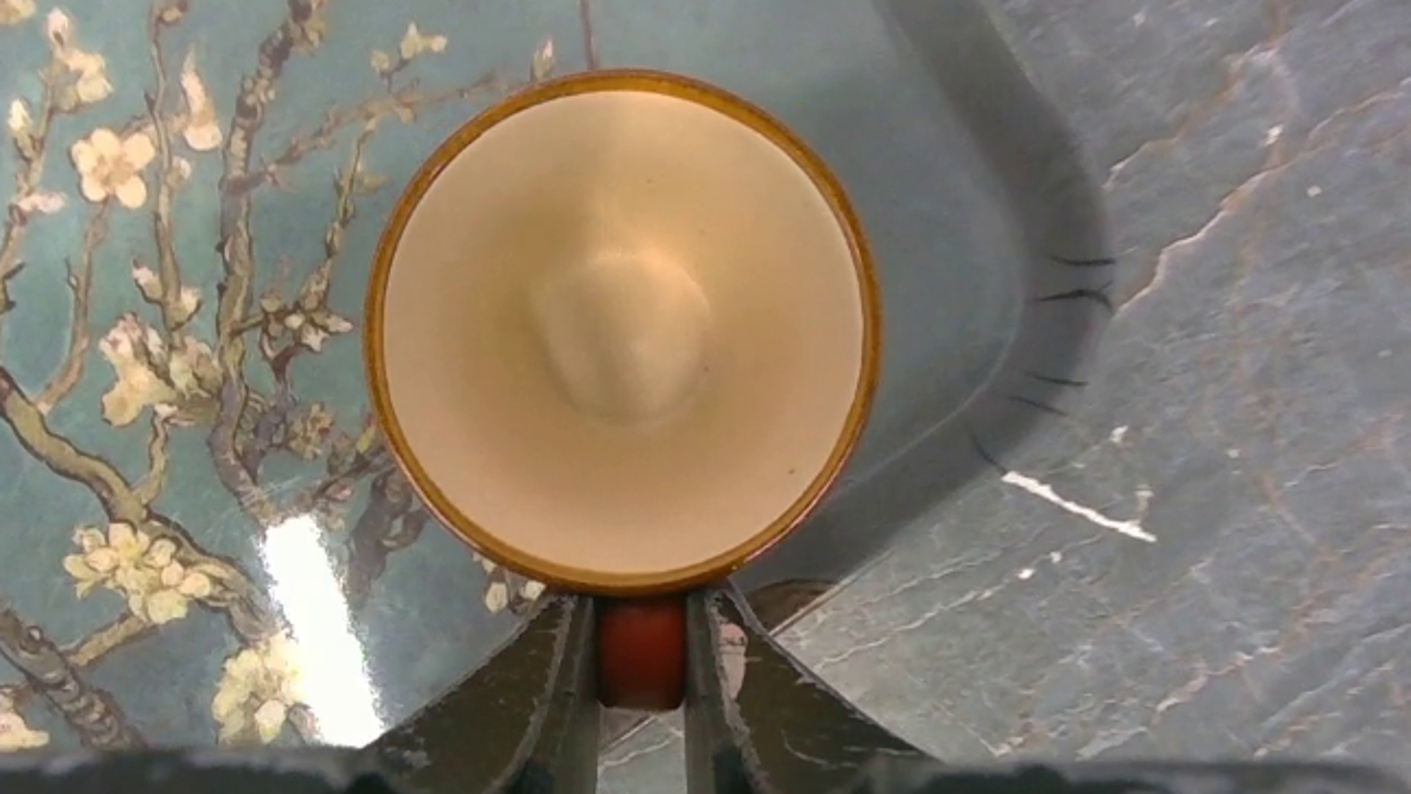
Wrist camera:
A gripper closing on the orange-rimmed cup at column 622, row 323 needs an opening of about 6.2 centimetres.
